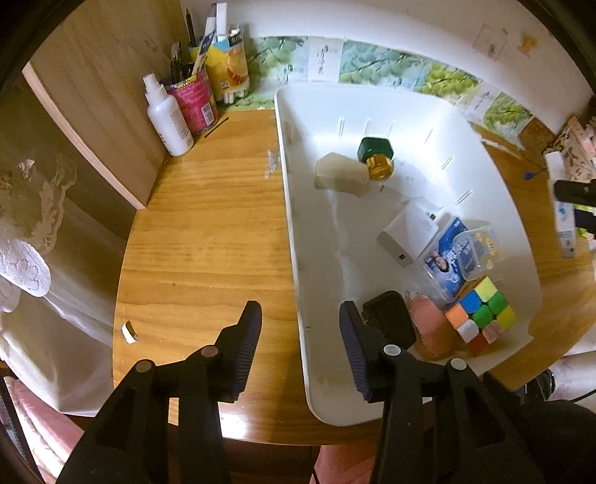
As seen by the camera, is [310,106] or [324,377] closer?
[324,377]

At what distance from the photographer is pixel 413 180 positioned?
252 millimetres

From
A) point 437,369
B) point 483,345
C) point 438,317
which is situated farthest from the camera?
point 438,317

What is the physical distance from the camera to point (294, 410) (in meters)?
0.183

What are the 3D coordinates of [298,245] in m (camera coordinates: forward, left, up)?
(0.237, 0.000, 0.003)

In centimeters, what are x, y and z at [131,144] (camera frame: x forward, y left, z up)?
(20.5, 20.6, 12.9)

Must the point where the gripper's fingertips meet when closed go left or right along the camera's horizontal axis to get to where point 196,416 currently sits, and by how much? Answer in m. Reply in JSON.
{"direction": "left", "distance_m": 0.028}

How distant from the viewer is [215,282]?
22.7 cm

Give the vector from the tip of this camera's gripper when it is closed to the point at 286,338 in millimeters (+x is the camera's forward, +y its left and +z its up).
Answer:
(78, 11, -52)

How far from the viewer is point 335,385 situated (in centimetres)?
18.8

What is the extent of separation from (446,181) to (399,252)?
0.163 m

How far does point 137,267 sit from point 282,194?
0.202 m

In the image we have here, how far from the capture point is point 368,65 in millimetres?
312

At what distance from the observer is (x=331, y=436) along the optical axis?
0.564 feet

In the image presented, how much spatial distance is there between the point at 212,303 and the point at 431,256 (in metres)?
0.227

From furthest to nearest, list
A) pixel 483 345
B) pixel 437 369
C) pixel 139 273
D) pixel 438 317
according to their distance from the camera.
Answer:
pixel 139 273 → pixel 438 317 → pixel 483 345 → pixel 437 369

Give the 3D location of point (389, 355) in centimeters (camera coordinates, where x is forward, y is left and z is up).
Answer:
(7.1, -3.3, -3.8)

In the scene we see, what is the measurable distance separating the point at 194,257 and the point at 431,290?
261 mm

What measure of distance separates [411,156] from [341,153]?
109 mm

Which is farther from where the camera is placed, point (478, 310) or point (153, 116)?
point (153, 116)

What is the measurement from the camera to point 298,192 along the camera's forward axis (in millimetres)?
260

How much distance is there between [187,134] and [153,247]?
168 mm

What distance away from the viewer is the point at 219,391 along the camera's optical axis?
6.2cm

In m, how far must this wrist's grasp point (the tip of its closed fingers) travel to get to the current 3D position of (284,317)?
0.092

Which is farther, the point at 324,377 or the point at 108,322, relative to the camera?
the point at 108,322

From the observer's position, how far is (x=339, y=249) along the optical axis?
23.8 cm

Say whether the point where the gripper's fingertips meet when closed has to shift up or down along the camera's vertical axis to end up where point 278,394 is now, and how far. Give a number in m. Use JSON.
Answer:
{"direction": "down", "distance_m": 0.107}
